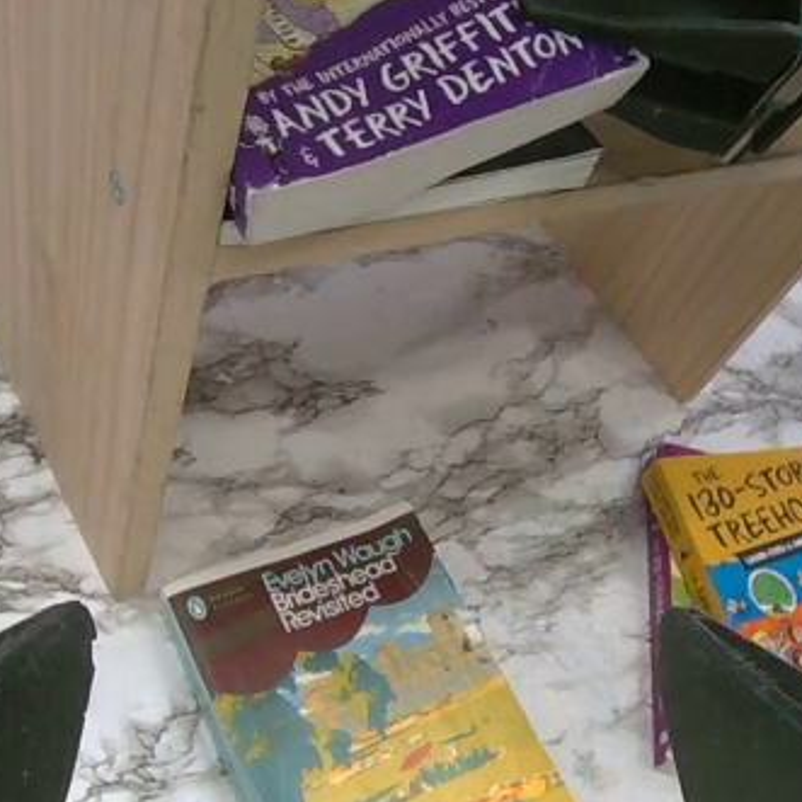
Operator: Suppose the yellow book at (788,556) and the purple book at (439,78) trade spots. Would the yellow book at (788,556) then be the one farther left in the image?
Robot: yes
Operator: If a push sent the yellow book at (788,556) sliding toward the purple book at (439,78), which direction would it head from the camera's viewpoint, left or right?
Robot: left
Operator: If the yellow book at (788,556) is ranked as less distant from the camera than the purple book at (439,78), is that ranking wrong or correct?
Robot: wrong
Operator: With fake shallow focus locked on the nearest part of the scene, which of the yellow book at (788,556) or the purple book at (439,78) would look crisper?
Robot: the purple book
